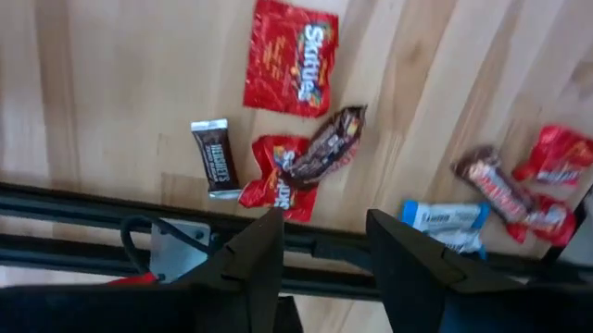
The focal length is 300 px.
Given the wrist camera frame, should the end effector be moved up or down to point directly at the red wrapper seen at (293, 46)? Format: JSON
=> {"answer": "up"}
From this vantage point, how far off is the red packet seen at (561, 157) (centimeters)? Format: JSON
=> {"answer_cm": 28.1}
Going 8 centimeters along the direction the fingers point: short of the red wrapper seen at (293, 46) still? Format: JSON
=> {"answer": true}
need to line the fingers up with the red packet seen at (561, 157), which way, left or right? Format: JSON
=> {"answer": "right"}
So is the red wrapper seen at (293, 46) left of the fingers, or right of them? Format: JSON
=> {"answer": "left"}
